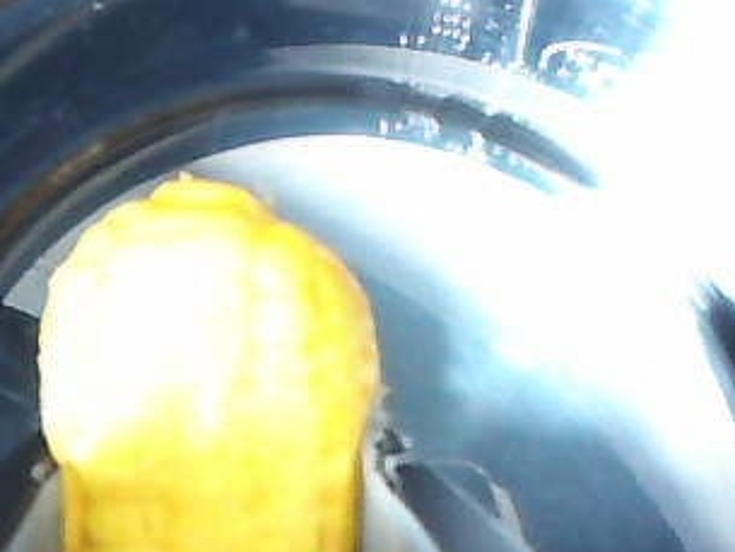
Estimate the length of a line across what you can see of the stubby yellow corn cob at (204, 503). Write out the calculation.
Real size ~ 3.1 cm
Endpoints: (63, 501), (357, 506)
Apparent size = sqrt((357 - 63)**2 + (506 - 501)**2) = 294 px
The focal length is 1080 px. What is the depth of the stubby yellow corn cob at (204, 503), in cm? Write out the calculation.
Depth = focal length * real size / apparent size = 1080 * 3.1 / 294 = 11.4 cm
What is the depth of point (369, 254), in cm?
17.2
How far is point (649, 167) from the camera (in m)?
0.153
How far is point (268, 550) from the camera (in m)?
0.109
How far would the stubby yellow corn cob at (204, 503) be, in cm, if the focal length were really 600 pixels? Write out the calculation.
Depth = focal length * real size / apparent size = 600 * 3.1 / 294 = 6.3 cm
